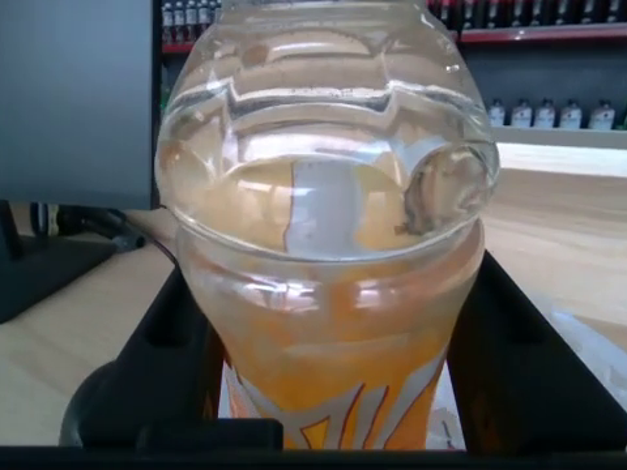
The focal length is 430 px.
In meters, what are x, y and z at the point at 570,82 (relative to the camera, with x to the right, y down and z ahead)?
(0.998, -0.593, 1.687)

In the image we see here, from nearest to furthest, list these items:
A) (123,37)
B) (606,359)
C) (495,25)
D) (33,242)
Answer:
(606,359) < (123,37) < (33,242) < (495,25)

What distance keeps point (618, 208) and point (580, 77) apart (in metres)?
1.59

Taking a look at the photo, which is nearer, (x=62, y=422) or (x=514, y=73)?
(x=62, y=422)

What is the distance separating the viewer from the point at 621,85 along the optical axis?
64.02 inches

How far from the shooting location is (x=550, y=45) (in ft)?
5.51

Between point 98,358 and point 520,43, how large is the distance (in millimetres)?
1879

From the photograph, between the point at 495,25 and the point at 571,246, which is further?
the point at 495,25

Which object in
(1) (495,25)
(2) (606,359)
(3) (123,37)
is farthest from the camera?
(1) (495,25)

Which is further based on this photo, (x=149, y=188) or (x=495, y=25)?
(x=495, y=25)

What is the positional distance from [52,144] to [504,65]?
69.95 inches

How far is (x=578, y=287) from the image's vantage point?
432 mm

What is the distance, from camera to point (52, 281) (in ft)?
1.53

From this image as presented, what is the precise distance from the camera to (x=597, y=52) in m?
1.64

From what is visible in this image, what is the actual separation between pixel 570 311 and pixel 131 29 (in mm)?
504

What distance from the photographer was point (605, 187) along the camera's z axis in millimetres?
396

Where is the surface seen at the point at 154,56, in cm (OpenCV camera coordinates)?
(-14.2, -15.9, 37.6)

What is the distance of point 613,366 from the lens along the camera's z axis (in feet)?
0.81

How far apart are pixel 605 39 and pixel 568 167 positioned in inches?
64.17

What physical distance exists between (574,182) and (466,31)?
4.855ft

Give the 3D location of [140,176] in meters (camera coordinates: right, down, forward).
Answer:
(-0.163, -0.054, 0.395)

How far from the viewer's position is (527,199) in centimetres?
42.5

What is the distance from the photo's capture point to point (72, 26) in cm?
39.4
